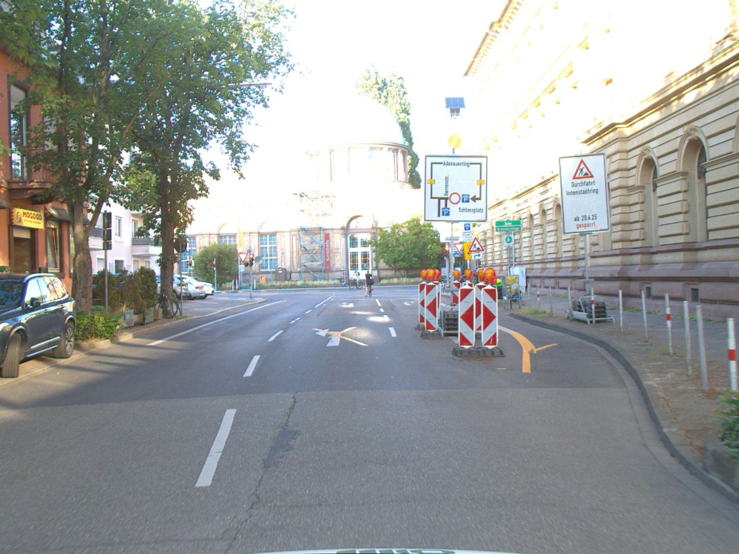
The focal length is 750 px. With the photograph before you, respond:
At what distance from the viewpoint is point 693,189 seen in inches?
783

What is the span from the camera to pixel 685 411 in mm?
7670

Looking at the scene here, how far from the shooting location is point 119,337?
20044 mm

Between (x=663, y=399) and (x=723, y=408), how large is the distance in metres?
2.71

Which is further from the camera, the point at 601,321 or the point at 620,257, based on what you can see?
the point at 620,257

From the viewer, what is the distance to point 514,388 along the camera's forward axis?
971 centimetres

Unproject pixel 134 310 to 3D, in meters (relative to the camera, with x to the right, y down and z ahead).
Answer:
(-7.35, 1.01, 23.19)

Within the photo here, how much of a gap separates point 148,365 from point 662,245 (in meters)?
14.7

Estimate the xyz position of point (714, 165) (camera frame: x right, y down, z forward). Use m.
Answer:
(8.31, -2.55, 18.08)

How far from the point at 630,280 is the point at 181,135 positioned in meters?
15.8

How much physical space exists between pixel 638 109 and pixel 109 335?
16.2 m

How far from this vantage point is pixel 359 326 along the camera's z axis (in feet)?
69.4

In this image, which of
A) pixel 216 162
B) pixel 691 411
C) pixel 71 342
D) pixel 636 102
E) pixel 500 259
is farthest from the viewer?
pixel 500 259

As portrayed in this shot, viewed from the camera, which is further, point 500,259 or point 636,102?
point 500,259

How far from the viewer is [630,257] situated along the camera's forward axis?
77.9 ft

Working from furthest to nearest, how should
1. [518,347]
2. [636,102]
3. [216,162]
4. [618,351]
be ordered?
[216,162] → [636,102] → [518,347] → [618,351]

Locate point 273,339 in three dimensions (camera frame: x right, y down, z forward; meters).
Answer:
(-2.25, 1.40, 17.46)

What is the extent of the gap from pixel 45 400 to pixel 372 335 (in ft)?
29.8

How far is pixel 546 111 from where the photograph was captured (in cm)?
3856

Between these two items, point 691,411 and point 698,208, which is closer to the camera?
point 691,411

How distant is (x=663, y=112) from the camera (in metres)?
21.1

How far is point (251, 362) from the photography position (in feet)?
43.1

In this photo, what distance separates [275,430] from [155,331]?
55.9 ft
